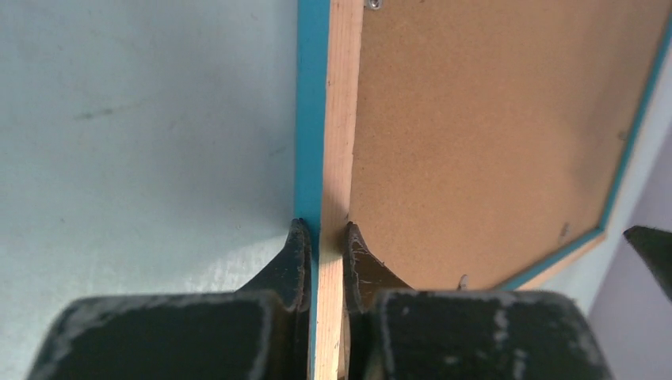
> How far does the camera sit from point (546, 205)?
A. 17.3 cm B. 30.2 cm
B. 30.2 cm
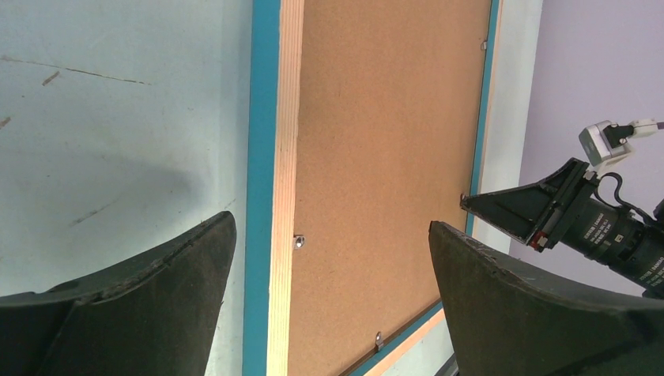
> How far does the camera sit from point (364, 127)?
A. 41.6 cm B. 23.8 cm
B. 23.8 cm
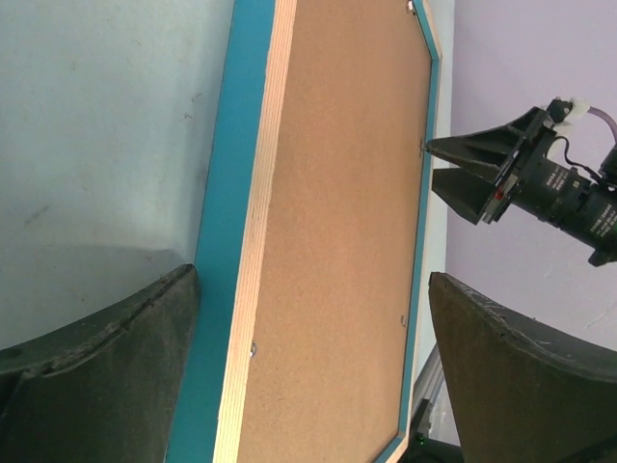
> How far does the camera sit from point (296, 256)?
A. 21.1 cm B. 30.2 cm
A. 21.1 cm
